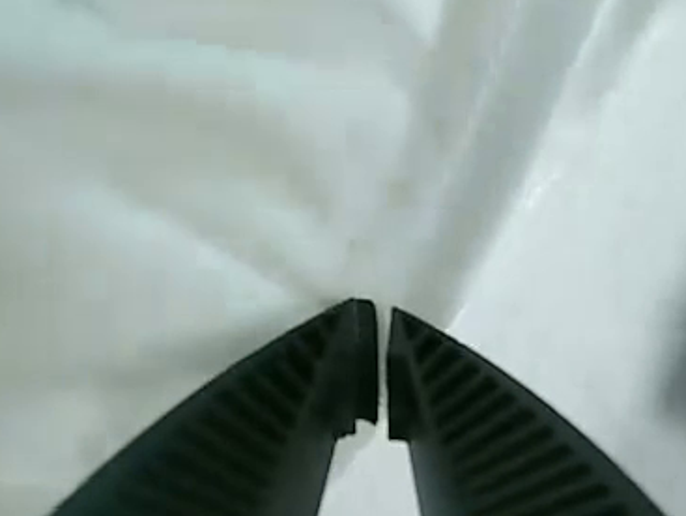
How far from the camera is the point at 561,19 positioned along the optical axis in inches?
5.39

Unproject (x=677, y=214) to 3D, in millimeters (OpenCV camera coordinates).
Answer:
(59, -8, 145)

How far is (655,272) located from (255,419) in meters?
0.081

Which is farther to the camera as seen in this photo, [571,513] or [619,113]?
[619,113]

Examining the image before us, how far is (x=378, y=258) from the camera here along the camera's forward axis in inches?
5.91

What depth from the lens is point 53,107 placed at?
0.146 metres

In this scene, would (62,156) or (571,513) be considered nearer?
(571,513)

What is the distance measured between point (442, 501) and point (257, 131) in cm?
7.4

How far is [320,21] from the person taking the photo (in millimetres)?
139

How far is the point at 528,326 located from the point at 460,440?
0.055m

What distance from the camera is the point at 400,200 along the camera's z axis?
0.482 ft

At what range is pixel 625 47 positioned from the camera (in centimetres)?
13.8

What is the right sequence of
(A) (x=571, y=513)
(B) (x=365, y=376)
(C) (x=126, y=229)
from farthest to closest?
(C) (x=126, y=229)
(B) (x=365, y=376)
(A) (x=571, y=513)

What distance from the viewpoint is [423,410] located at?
108mm

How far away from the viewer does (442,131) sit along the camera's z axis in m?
0.143

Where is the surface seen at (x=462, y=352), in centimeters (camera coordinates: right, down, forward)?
(1.7, 1.3, 12.0)

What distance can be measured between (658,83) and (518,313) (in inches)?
1.87

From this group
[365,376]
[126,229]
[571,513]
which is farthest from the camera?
[126,229]

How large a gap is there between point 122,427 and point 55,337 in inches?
0.81

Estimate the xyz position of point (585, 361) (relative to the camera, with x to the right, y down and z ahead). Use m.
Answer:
(0.045, 0.019, 0.154)

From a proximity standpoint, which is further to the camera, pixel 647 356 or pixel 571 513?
pixel 647 356

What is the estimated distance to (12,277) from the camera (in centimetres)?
15.5
